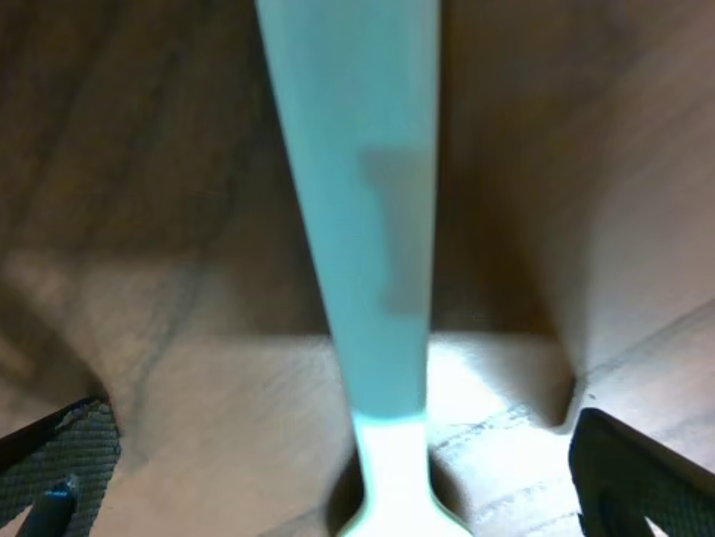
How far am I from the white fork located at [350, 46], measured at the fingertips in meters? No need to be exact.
0.07 metres

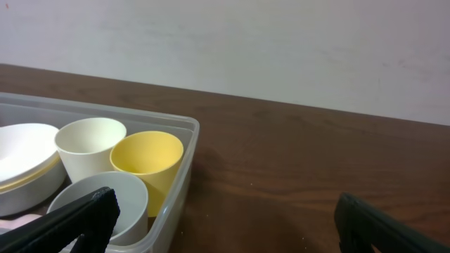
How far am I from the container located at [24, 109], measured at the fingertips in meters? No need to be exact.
0.35 metres

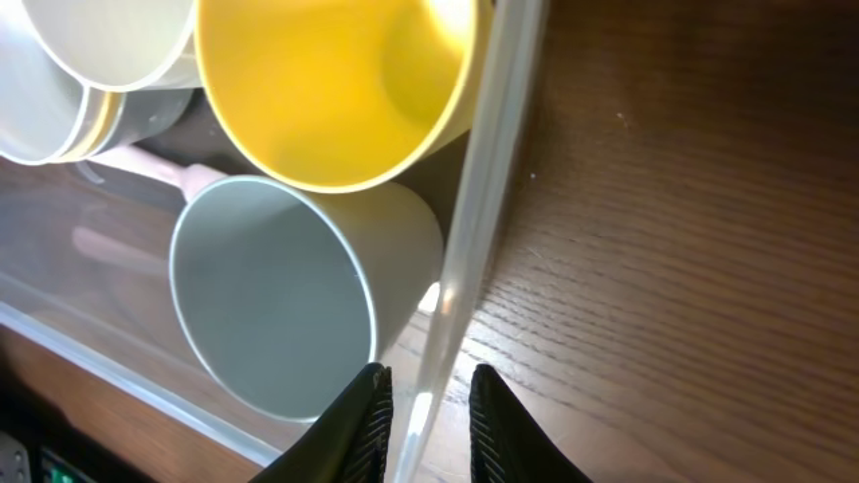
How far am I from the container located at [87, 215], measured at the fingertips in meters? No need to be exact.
0.31 metres

